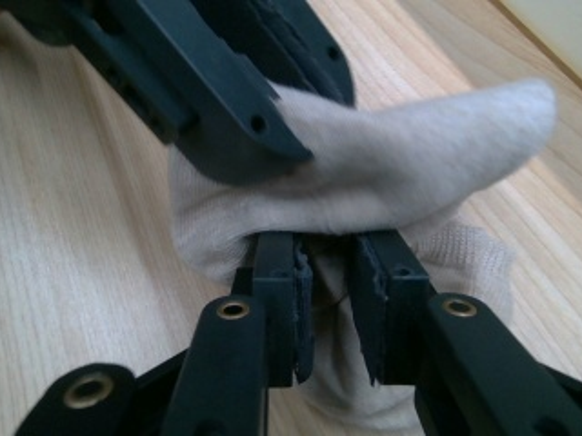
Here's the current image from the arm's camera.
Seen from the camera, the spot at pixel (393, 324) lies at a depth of 67 millimetres.
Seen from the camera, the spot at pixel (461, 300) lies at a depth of 65 millimetres.
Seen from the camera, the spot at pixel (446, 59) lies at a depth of 167 millimetres.
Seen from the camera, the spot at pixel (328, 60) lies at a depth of 79 millimetres.
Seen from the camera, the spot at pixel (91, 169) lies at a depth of 136 millimetres.
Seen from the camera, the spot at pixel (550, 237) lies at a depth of 133 millimetres.
